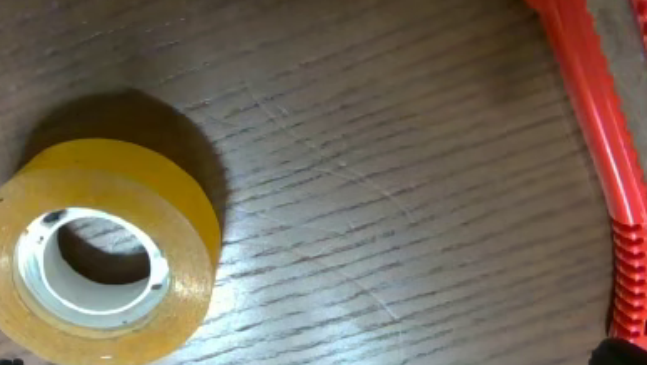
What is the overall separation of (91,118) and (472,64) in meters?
0.089

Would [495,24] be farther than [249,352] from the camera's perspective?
No

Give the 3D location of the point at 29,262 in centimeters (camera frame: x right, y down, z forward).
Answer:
(-6.8, 1.8, 12.1)

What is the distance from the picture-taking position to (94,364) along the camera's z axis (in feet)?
0.422

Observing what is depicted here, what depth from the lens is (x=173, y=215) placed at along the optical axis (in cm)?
11.6

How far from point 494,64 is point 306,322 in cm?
8.2

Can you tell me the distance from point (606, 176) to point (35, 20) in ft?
0.440

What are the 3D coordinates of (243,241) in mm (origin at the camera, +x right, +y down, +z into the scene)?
(-21, 15, 139)

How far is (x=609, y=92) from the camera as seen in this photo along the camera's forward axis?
0.397 ft

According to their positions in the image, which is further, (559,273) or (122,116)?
(559,273)

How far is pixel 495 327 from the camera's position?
15.5 centimetres

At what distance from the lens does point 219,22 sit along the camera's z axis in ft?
0.389

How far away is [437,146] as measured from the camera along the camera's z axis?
13.3 cm

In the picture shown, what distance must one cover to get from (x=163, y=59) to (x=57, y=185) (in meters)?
0.036

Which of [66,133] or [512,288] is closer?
[66,133]

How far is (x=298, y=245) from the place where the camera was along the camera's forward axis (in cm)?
14.1

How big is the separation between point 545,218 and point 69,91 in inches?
4.76

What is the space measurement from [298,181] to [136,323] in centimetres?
5.2

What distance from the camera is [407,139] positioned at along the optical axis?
13.2 cm

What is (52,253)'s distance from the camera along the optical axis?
0.422 feet

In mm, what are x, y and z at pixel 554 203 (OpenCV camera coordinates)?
(58, 5, 141)
